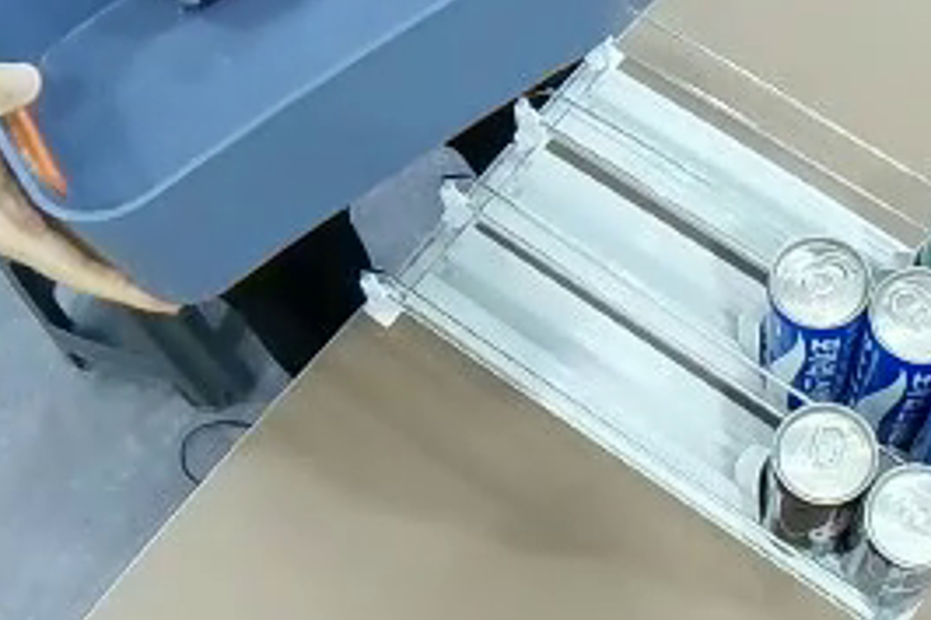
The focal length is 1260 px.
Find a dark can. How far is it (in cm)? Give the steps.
Location: (824, 460)
Opposite edges: (772, 465), (867, 488)
Apparent size = √((867 − 772)² + (488 − 465)²) = 98 px
Physical size ≈ 4.7 cm
Depth = focal length × physical size ÷ apparent size = 1260 × 4.7 ÷ 98 = 60.4 cm
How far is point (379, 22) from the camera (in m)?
0.592
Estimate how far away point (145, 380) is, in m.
1.744
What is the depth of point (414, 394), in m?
0.756
